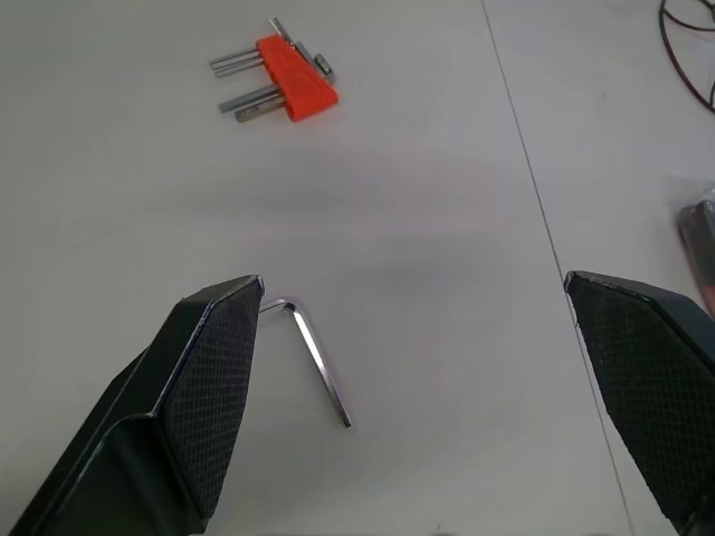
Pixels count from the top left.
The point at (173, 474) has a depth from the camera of 6.3 cm.
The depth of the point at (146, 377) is 6.2 cm.
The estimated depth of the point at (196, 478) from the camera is 6.6 cm.
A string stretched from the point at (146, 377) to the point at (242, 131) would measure 21.1 cm.
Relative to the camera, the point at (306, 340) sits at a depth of 21.5 cm.
